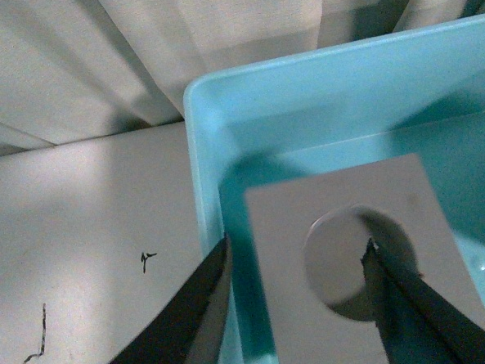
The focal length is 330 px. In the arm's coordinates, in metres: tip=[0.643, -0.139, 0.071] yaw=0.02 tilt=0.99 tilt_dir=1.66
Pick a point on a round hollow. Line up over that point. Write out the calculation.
Round hollow: at (339, 236)
Where the gripper would land: (290, 271)
Offset right in the image ≈ 0.023 m
Offset up in the image ≈ 0.016 m
Image right, in the arm's axes = (cos(yaw), sin(yaw)) = (cos(0.02), sin(0.02)) = (1.000, 0.020)
Image up, in the arm's axes = (-sin(yaw), cos(yaw)) = (-0.020, 1.000)
Move = offset right × image right + offset up × image up = 0.023 × (1.000, 0.020) + 0.016 × (-0.020, 1.000) = (0.023, 0.016) m
Goal = tip + move = (0.643, -0.139) + (0.023, 0.016) = (0.666, -0.123) m
Length of the move = √(0.023² + 0.016²) = 0.028 m
Lined up before moving (within 0.02 m)? 0.028 ≥ 0.02, so no
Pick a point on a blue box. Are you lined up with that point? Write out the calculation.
Blue box: at (435, 92)
Where the gripper would land: (290, 271)
Offset right in the image ≈ 0.102 m
Offset up in the image ≈ 0.123 m
Image right, in the arm's axes = (cos(yaw), sin(yaw)) = (cos(0.02), sin(0.02)) = (1.000, 0.020)
Image up, in the arm's axes = (-sin(yaw), cos(yaw)) = (-0.020, 1.000)
Move = offset right × image right + offset up × image up = 0.102 × (1.000, 0.020) + 0.123 × (-0.020, 1.000) = (0.100, 0.125) m
Goal = tip + move = (0.643, -0.139) + (0.100, 0.125) = (0.743, -0.014) m
Length of the move = √(0.100² + 0.125²) = 0.160 m
Lined up (within 0.02 m)? 0.160 ≥ 0.02, so no
